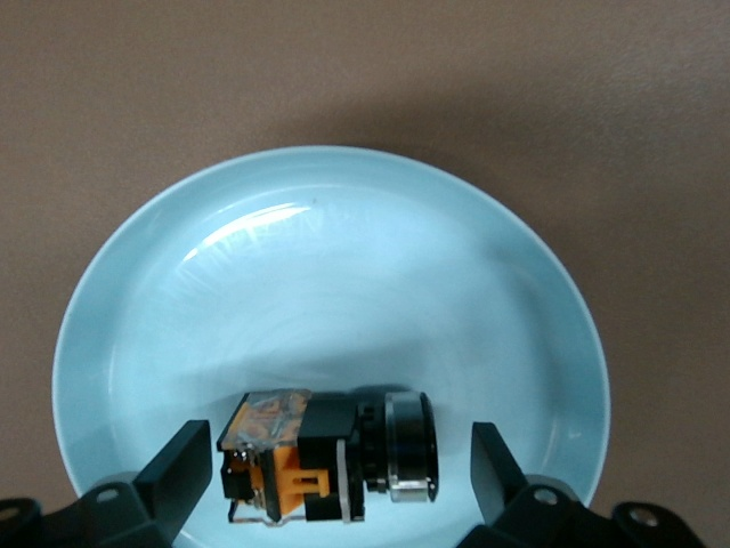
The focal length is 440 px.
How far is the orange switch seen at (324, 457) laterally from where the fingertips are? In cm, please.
Left: 0.3 cm
